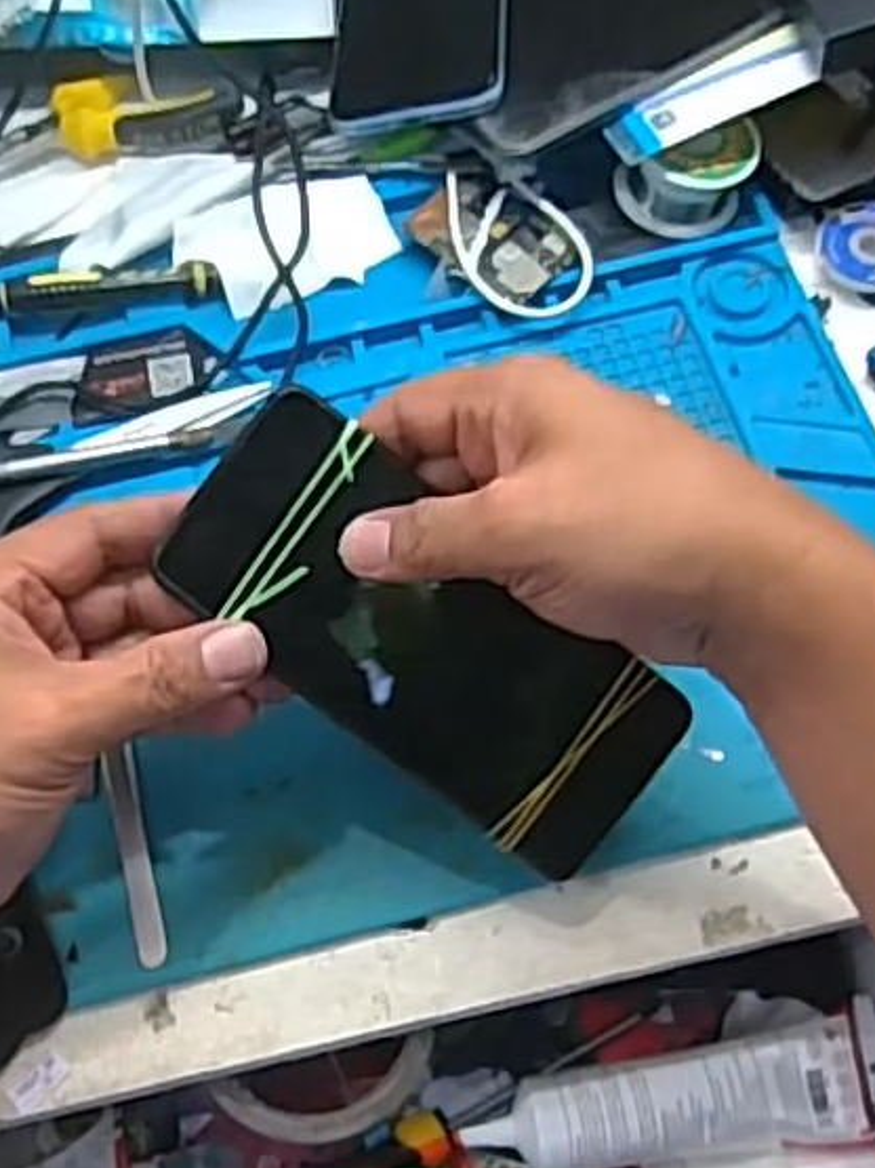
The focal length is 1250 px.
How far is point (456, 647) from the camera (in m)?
0.388
